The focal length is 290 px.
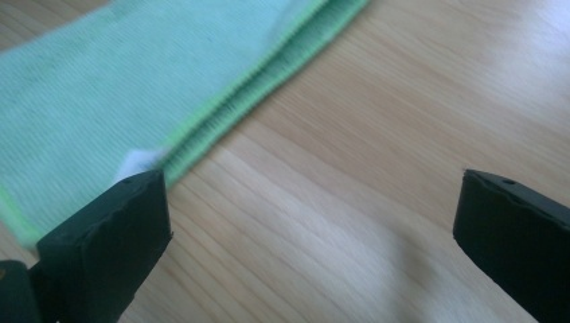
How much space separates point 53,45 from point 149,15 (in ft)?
0.184

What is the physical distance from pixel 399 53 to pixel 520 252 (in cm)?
12.9

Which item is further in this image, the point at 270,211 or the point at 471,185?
the point at 270,211

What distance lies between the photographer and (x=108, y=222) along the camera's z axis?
0.060m

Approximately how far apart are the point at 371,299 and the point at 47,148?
0.499 feet

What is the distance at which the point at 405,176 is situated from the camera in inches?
5.01

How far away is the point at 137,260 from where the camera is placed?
7.0 cm

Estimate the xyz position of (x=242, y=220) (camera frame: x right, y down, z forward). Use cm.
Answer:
(-1.7, 2.4, 12.1)

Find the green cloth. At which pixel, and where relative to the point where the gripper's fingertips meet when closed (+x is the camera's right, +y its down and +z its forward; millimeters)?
(133, 81), offset (-87, -50, 38)

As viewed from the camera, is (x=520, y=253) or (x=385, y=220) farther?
(x=385, y=220)

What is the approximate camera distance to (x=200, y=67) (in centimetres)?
15.3

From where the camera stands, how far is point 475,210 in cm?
7.8

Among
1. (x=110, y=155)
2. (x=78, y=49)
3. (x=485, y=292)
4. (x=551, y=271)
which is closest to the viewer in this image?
(x=551, y=271)

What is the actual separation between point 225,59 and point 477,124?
0.429 feet

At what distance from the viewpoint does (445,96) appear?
0.486 feet

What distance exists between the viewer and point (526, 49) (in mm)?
163

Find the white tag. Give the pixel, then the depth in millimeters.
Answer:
(137, 160), 123 millimeters

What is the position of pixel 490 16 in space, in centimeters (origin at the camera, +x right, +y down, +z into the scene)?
(12.6, -8.9, 17.7)

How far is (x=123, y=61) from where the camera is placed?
0.158 m
